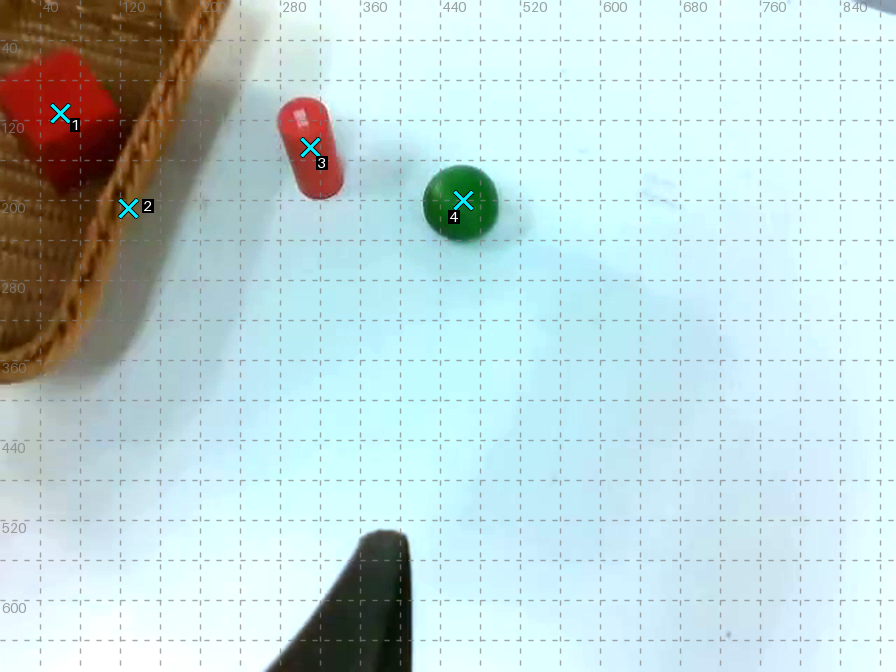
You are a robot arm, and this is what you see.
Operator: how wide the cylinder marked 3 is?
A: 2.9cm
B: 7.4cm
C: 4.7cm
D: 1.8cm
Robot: A
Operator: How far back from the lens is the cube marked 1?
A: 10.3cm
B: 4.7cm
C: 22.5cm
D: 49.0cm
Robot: D
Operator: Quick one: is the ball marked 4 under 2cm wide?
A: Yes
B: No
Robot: B
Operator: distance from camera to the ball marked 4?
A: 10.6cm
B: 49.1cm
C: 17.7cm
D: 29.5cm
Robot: B
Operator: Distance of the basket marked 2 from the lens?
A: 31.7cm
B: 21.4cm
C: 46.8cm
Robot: C
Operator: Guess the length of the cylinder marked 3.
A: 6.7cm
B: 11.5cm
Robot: A
